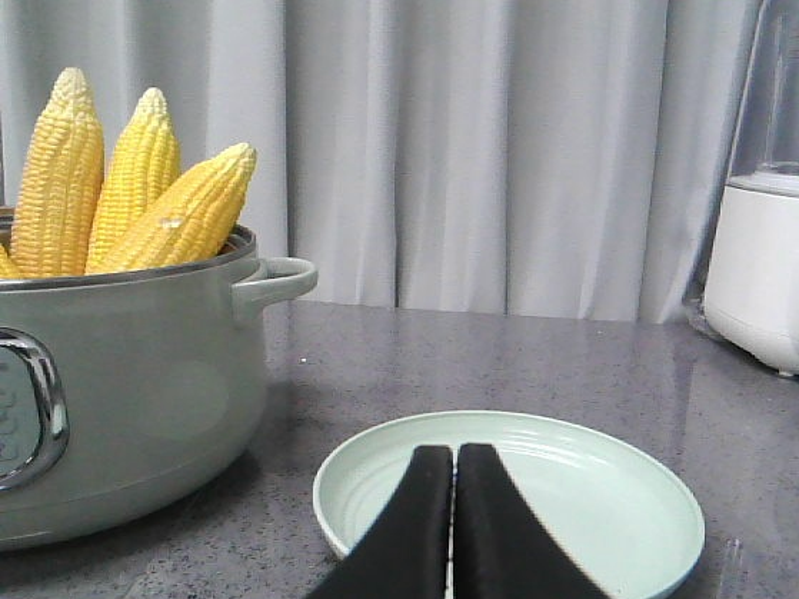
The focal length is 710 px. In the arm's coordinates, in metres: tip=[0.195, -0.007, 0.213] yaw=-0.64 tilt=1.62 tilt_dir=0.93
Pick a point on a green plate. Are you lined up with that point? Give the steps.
Green plate: at (572, 499)
Going straight down, the gripper lands: below the picture
Error right in the picture: about 0.076 m
Error up in the picture: about 0.245 m
Picture right, in the arm's axes = (cos(yaw), sin(yaw)) = (cos(-0.64), sin(-0.64)) = (0.802, -0.597)
Picture up, in the arm's axes = (-sin(yaw), cos(yaw)) = (0.597, 0.802)
Move = error right * picture right + error up * picture up = 0.076 * (0.802, -0.597) + 0.245 * (0.597, 0.802) = (0.207, 0.151) m
Target = tip + move = (0.195, -0.007) + (0.207, 0.151) = (0.402, 0.144) m
Length of the move = sqrt(0.207^2 + 0.151^2) = 0.256 m
Lined up (within 0.02 m)? 0.256 >= 0.02, so no
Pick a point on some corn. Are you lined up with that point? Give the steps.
Corn: at (136, 186)
Going straight down, the gripper lands: below the picture
Error right in the picture: about -0.198 m
Error up in the picture: about 0.350 m
Picture right, in the arm's axes = (cos(yaw), sin(yaw)) = (cos(-0.64), sin(-0.64)) = (0.802, -0.597)
Picture up, in the arm's axes = (-sin(yaw), cos(yaw)) = (0.597, 0.802)
Move = error right * picture right + error up * picture up = -0.198 * (0.802, -0.597) + 0.350 * (0.597, 0.802) = (0.050, 0.399) m
Target = tip + move = (0.195, -0.007) + (0.050, 0.399) = (0.245, 0.392) m
Length of the move = sqrt(0.050^2 + 0.399^2) = 0.402 m
Lined up (within 0.02 m)? 0.402 >= 0.02, so no
